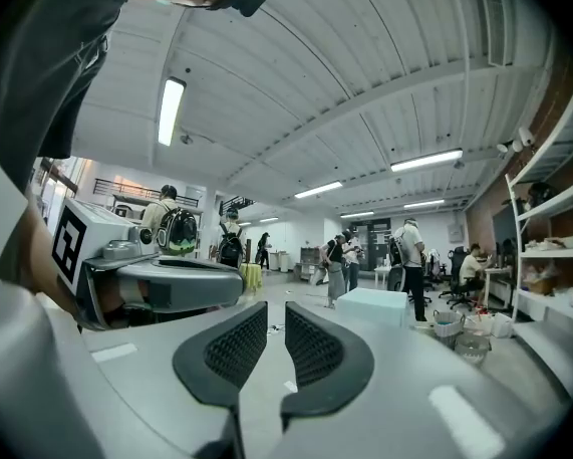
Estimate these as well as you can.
nearest to cam (the pale blue cloth seen at (x=386, y=304)|pixel (x=295, y=227))	pale blue cloth seen at (x=386, y=304)
distant one of pixel (x=187, y=125), pixel (x=298, y=232)	pixel (x=298, y=232)
the person seen at (x=408, y=252) depth value (feet)	5.9
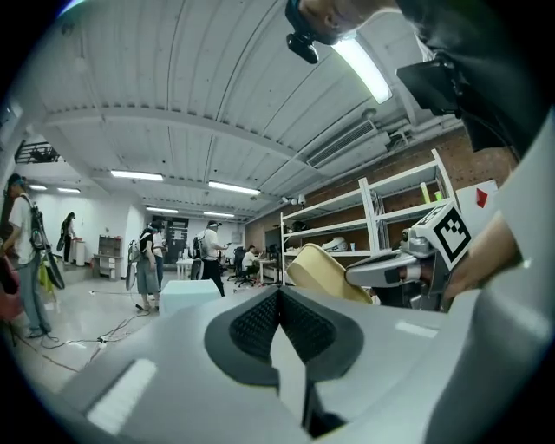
nearest to cam (the container seen at (x=323, y=272)|pixel (x=333, y=236))	container seen at (x=323, y=272)
distant one of pixel (x=396, y=181), pixel (x=384, y=158)	pixel (x=384, y=158)
pixel (x=213, y=141) depth value (feet)	6.5
